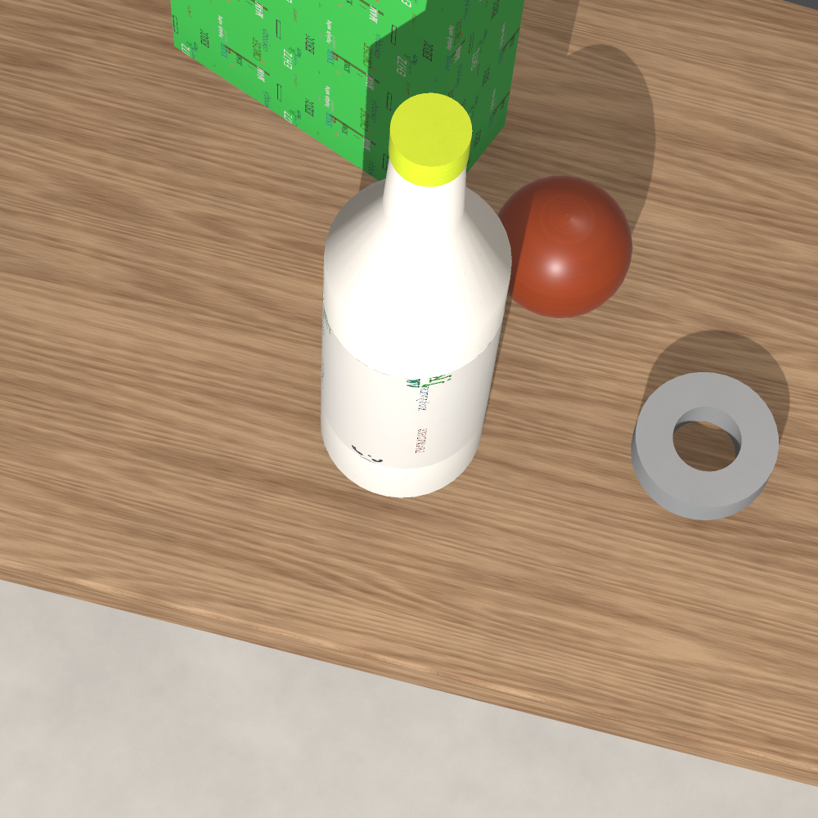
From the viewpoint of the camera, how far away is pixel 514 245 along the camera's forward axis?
1.239 meters

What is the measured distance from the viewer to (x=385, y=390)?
1128 millimetres

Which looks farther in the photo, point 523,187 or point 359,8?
point 523,187

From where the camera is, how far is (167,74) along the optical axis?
1.325 metres

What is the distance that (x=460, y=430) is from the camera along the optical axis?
1192 mm

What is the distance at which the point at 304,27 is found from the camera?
1.218 metres

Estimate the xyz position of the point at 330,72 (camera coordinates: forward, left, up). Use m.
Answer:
(1.241, 0.036, 0.155)

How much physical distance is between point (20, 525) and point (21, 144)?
0.638 ft

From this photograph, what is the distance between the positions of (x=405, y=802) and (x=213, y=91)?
729mm

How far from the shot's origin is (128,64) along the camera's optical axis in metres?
1.326

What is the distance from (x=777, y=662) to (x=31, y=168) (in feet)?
1.397

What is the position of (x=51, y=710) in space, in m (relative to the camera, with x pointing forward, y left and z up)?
(1.915, 0.254, -0.214)

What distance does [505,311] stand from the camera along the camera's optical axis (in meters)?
1.287

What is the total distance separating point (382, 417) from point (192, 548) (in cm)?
13.3

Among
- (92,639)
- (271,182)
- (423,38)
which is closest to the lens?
(423,38)

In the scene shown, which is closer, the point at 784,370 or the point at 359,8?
the point at 359,8

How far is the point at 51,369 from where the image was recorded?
1267mm
